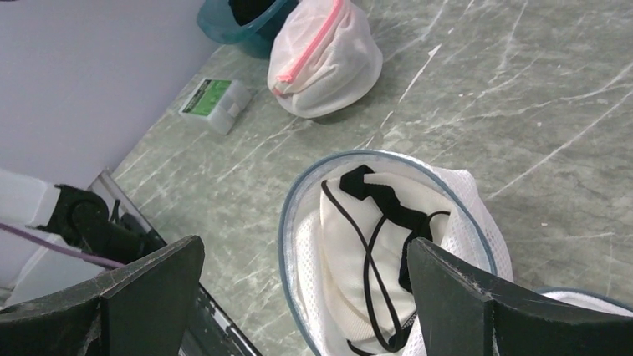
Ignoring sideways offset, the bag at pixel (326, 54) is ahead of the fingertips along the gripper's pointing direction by thirty-one centimetres.
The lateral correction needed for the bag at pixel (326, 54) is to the right.
